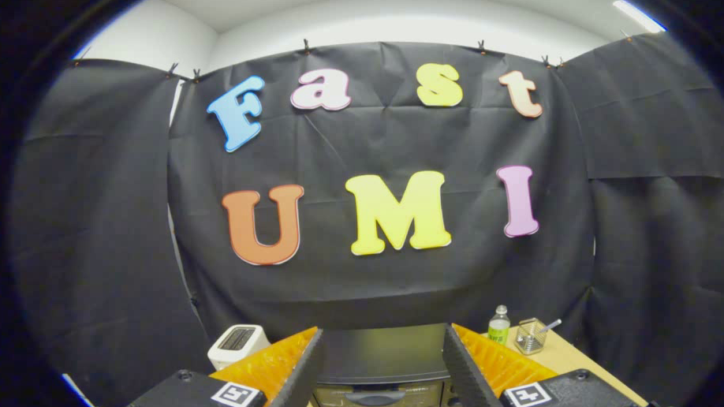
camera-to-white slot toaster at 236,343 distance ... 0.528 m
camera-to-dark toaster oven at 380,374 distance ... 0.368 m
camera-to-green label at 498,324 distance ... 0.537 m
camera-to-point at 211,163 distance ... 0.926 m
camera-to-point at 325,98 distance ... 0.961 m
camera-to-point at 535,371 distance ... 0.065 m
nearer to lens (the point at 572,362 / the point at 189,229) ... the point at 572,362
